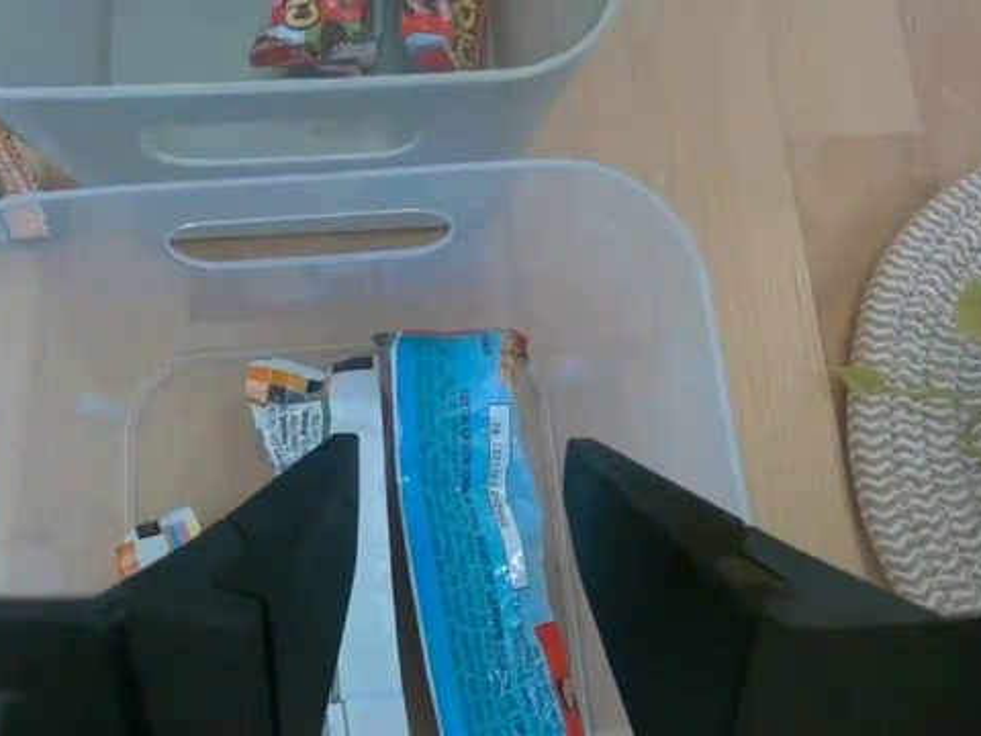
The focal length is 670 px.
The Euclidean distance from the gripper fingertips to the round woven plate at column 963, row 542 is 15.2 centimeters.
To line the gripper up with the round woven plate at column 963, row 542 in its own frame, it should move 13.6 centimeters to the right and 4.8 centimeters down.
